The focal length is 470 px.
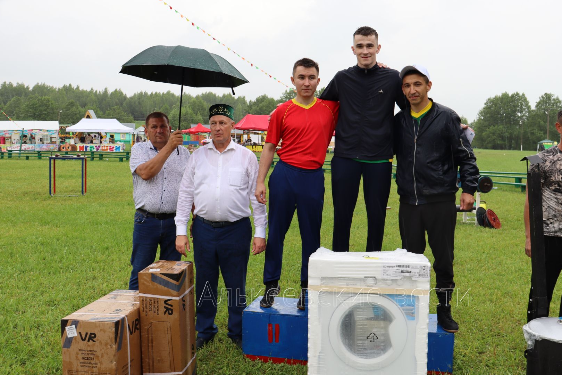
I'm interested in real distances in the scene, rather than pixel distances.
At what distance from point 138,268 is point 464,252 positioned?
5.21 meters

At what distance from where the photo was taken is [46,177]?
18694mm

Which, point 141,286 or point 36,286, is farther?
point 36,286

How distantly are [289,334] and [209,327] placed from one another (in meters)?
0.75

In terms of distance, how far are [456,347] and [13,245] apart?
669cm

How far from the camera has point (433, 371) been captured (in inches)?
145

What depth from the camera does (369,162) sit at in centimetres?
393

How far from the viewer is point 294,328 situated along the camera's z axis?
3.89 metres

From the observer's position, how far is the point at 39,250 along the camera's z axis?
722 centimetres

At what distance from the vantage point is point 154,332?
11.1 feet

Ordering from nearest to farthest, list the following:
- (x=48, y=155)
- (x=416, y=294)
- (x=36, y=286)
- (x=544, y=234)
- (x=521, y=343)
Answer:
(x=416, y=294)
(x=544, y=234)
(x=521, y=343)
(x=36, y=286)
(x=48, y=155)

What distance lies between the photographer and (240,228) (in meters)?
4.02

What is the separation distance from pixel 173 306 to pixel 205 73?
2457 millimetres

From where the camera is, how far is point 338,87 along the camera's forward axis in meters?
4.03

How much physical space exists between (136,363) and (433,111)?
117 inches

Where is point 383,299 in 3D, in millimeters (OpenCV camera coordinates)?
(656, 711, 2964)

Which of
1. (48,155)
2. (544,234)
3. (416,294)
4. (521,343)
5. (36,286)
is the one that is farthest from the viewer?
(48,155)

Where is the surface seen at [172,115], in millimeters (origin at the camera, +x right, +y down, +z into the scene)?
(-14533, -9641, 63228)

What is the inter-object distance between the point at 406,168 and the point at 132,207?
356 inches

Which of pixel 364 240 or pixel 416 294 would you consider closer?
pixel 416 294

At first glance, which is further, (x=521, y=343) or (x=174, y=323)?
(x=521, y=343)

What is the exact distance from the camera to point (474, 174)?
3.72 m

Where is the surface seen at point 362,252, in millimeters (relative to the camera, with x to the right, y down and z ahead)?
(557, 445, 3176)
